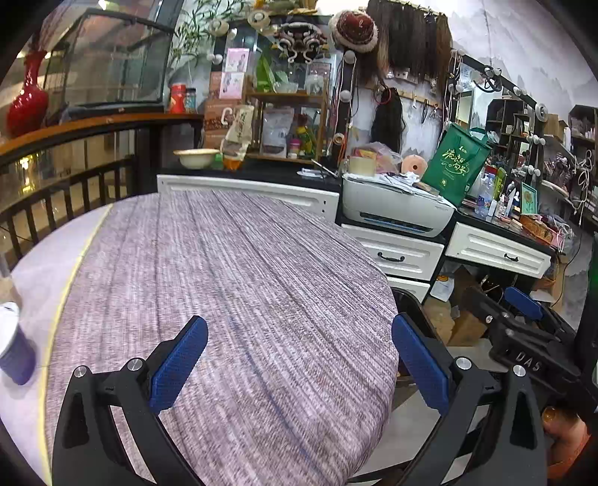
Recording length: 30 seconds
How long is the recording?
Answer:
The recording is 30 seconds long.
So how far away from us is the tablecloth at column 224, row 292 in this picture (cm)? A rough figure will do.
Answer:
around 28cm
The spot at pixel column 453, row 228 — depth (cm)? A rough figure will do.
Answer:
around 75cm
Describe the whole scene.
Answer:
A cluttered room is seen past a pair of black gripper arms, with a streaky grey-purple cloth spread out in front. Behind it are white drawers with a dark top, holding a printer, a green bag, bottles and boxes. Long dark hairpieces hang on the wall, and a red vase and a glass tank stand on the left.
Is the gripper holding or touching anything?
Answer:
No, the blue-padded jaws are open with nothing between them.
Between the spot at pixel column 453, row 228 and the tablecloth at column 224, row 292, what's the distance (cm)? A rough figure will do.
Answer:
around 86cm
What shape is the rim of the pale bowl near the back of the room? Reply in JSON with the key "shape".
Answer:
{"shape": "round"}
